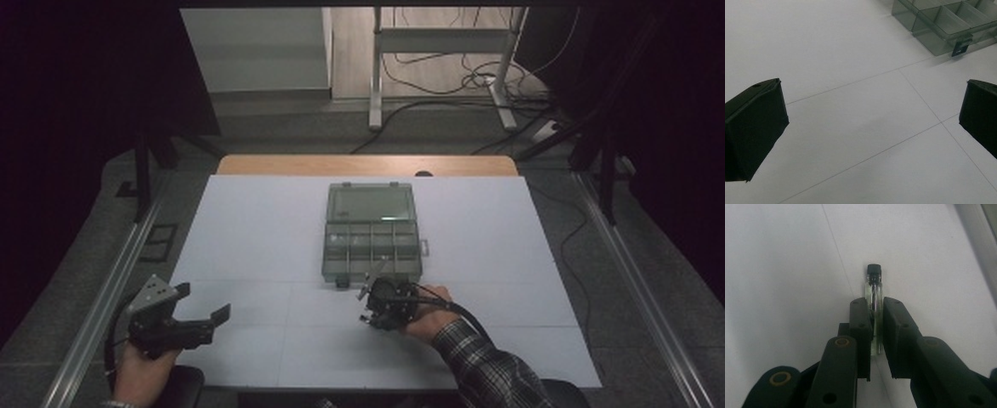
Operator: Tell me the distance from the viewpoint to point column 756, row 364. Report lengths in centimetres. A rough figure will do.
Robot: 11
Operator: Point column 815, row 341 is how far from the camera? Report lengths in centimetres. A rough figure will do.
Robot: 11
Operator: distance from camera to point column 829, row 313? Report lengths in centimetres. A rough figure will do.
Robot: 11
Operator: Can you estimate how far point column 941, row 307 is from point column 774, row 339? Report lengths in centimetres. A rough figure will do.
Robot: 10
Operator: What distance separates point column 745, row 334 from the camera? Report lengths in centimetres. A rough figure will do.
Robot: 11
Operator: Is point column 988, row 342 less than 23 centimetres from the camera?
Robot: Yes
Operator: How far are point column 815, row 341 and point column 745, row 334 from each other? Report lengths in centimetres. A rough figure will do.
Robot: 4
